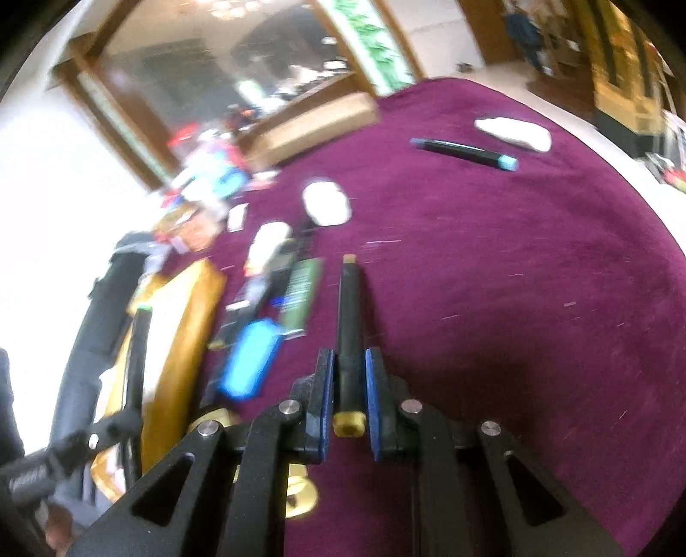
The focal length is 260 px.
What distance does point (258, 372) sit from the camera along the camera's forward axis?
0.661 ft

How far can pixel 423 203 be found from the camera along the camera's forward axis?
0.806 ft

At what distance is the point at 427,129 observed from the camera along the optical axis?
13.66 inches

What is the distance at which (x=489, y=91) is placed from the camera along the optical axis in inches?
13.92

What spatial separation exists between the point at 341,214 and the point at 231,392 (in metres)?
0.211

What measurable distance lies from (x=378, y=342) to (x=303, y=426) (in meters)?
0.113

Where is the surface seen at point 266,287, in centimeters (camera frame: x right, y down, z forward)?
(-7.7, -0.2, 25.4)

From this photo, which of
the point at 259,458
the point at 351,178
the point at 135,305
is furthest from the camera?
the point at 135,305

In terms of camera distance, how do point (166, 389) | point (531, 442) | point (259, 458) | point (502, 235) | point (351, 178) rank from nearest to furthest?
point (259, 458)
point (531, 442)
point (502, 235)
point (166, 389)
point (351, 178)

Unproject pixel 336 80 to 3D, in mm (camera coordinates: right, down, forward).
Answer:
(-38, -940, 910)

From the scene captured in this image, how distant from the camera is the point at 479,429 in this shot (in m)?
0.064

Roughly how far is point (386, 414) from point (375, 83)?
1.402m

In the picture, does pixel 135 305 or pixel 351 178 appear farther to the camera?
pixel 135 305

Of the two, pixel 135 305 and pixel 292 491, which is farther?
pixel 135 305

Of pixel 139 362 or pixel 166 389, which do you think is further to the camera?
pixel 166 389

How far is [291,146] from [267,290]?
0.393 m

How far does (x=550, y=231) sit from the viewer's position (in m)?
0.156

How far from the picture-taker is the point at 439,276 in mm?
188

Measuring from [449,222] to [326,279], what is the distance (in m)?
0.124

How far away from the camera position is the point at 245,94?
1071mm

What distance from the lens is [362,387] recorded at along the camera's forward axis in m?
0.110

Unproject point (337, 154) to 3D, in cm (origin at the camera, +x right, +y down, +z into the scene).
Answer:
(-1.3, -24.6, 43.7)

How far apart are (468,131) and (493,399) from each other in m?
0.344
